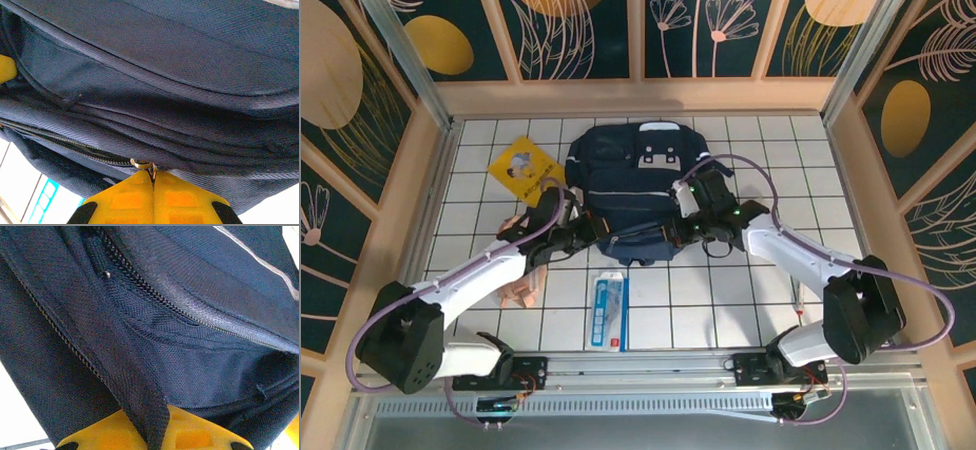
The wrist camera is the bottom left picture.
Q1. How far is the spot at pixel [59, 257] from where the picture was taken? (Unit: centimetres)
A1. About 8.1 centimetres.

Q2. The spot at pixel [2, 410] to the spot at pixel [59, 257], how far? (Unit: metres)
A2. About 0.130 metres.

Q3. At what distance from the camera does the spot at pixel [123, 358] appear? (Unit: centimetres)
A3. About 7.7 centimetres.

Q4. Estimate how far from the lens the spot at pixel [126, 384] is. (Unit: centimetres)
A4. About 7.4 centimetres.

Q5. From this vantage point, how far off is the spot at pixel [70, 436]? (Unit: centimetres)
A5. About 6.7 centimetres.

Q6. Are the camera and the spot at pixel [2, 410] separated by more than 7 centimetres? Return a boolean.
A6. True

